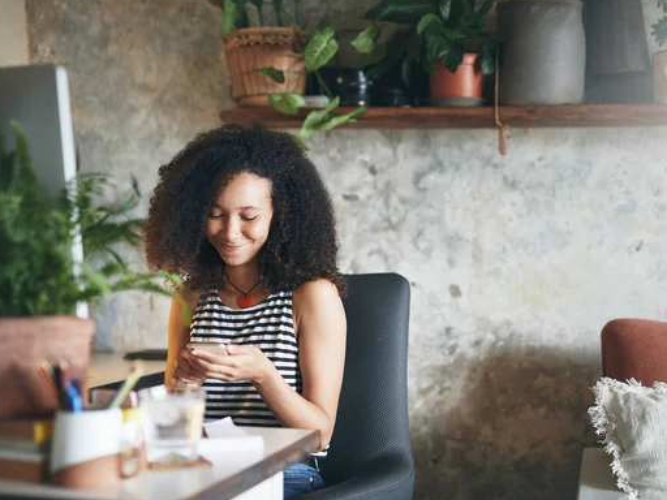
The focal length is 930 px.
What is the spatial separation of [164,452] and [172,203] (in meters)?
0.91

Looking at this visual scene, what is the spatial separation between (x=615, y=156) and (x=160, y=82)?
144 centimetres

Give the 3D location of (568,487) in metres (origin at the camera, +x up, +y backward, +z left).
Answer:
(-0.69, -2.70, -0.68)

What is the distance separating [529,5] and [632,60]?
0.31 m

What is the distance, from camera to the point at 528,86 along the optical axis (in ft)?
8.26

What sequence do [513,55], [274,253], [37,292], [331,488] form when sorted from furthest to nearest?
[513,55]
[274,253]
[331,488]
[37,292]

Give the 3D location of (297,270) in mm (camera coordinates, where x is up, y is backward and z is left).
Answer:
(-44, -2038, 79)

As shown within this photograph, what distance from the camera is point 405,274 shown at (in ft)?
9.17

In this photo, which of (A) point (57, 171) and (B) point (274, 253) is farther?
(B) point (274, 253)

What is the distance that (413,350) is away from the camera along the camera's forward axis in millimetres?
2802

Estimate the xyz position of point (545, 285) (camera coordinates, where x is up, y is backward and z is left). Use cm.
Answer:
(-10, -268, -61)

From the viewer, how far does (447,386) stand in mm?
2771

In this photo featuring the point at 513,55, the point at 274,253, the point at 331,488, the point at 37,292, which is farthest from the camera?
the point at 513,55

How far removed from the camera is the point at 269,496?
1.36m

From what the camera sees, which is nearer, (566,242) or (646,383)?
(646,383)

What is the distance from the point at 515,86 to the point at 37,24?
1.66m

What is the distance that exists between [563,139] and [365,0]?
72 centimetres

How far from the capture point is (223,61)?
294cm

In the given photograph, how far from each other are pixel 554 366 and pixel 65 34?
1.92m

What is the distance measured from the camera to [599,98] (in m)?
2.59

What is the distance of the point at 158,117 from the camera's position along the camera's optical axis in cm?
301

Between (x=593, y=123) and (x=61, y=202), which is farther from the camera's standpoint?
(x=593, y=123)

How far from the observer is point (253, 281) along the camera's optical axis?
2.10m
